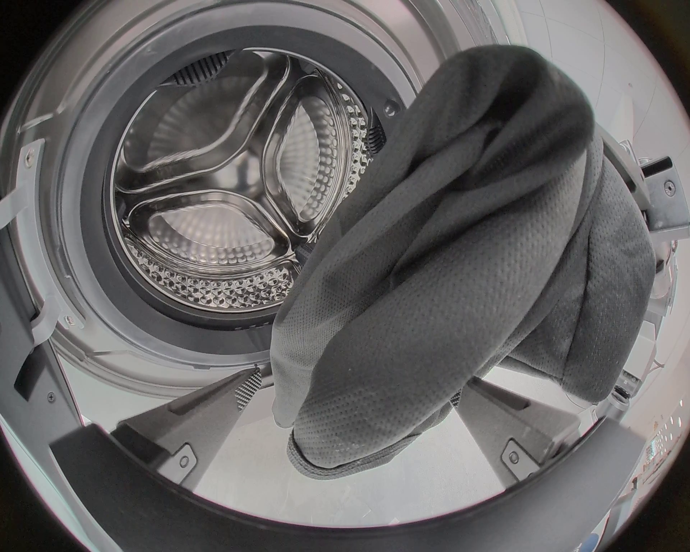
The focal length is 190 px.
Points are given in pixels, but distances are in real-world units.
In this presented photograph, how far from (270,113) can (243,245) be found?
286mm

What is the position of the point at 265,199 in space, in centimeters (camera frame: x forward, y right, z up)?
(37.3, -17.2, 16.6)

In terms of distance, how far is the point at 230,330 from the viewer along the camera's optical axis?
0.213 metres

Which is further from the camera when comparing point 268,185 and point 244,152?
point 268,185

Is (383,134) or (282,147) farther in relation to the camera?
(282,147)

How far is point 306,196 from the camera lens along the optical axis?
0.426m

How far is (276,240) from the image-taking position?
0.453 metres

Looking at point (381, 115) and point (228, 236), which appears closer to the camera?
point (381, 115)

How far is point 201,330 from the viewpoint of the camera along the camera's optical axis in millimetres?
178

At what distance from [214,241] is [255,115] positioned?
26.3 cm

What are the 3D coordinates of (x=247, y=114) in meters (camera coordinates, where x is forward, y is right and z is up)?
(0.243, -0.172, 0.285)

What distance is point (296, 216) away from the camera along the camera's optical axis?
0.448 meters

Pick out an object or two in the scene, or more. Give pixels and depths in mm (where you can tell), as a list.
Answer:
- garment (445, 272)
- shiny drum (208, 215): 322 mm

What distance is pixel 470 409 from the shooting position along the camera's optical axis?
6.3 centimetres

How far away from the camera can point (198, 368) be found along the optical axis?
0.154 meters

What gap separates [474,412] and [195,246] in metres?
0.453

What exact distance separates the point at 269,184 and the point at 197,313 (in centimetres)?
29.0

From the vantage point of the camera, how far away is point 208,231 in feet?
1.094
